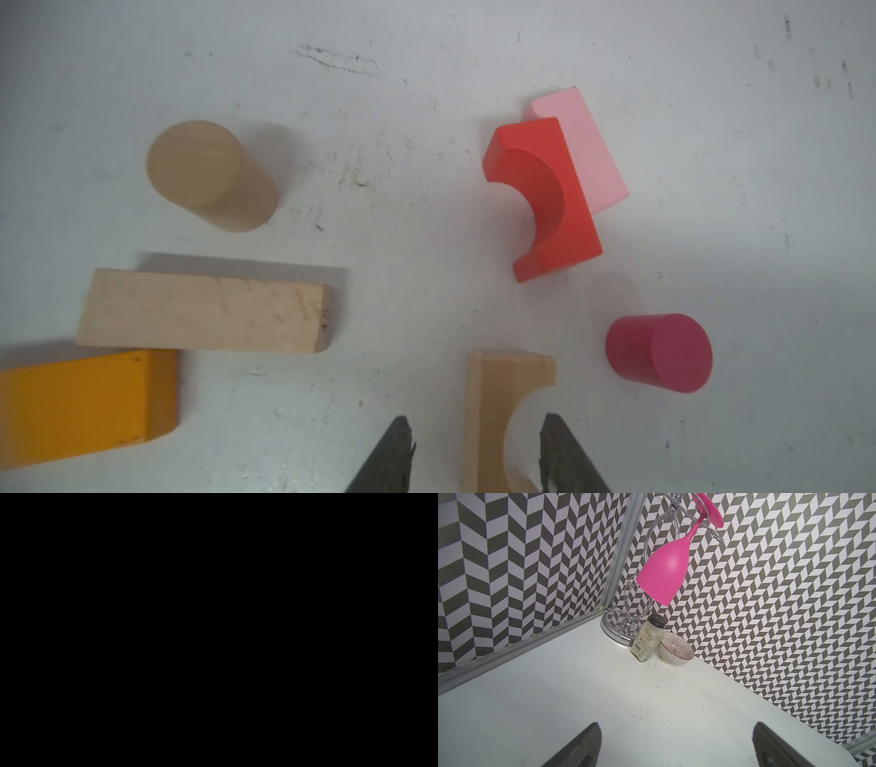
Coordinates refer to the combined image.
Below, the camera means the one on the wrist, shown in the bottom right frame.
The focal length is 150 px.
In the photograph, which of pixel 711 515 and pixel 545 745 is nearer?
pixel 545 745

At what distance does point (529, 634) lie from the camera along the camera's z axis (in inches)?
13.82

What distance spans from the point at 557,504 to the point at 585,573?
168 mm

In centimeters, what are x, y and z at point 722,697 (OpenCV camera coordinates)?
(15.1, 15.8, 47.5)

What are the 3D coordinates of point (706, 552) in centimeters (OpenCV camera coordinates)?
(10.1, -26.0, 47.1)

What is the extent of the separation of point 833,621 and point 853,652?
0.487ft

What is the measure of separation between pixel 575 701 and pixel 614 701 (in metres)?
0.062

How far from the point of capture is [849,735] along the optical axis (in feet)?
2.275

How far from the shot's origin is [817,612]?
1.662 feet

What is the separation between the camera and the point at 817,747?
1.803 feet

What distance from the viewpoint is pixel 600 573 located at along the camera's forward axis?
0.477 meters

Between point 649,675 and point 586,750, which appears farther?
point 649,675

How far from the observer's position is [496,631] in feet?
0.923

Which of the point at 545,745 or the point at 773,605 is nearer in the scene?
the point at 545,745

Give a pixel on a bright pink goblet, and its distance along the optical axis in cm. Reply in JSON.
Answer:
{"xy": [665, 573], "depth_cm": 26.9}

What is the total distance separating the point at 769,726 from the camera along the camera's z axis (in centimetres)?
48.9

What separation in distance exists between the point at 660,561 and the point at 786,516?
40.8 centimetres

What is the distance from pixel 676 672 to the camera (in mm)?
452
